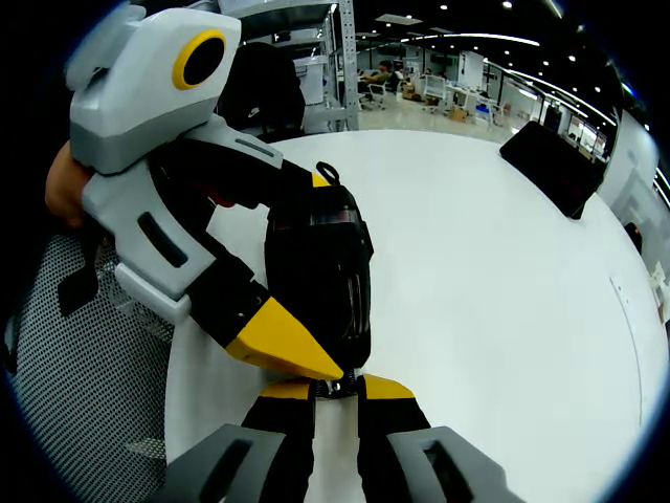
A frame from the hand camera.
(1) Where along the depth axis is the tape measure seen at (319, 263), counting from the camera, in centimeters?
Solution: 10.2
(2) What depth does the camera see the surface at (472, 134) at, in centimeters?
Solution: 230.4
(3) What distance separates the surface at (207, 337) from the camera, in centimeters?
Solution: 14.9
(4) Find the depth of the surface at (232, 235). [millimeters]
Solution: 233
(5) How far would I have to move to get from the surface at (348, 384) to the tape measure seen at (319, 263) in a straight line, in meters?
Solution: 0.073
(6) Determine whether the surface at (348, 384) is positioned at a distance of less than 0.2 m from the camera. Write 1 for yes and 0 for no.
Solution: 1
